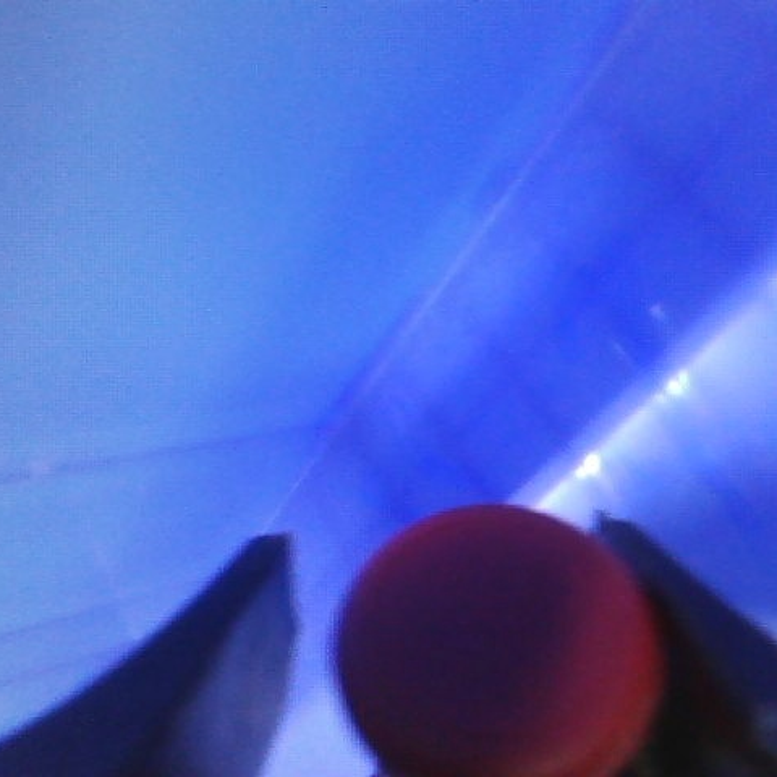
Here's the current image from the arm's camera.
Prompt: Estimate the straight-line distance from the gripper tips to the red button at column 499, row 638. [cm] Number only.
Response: 2.5

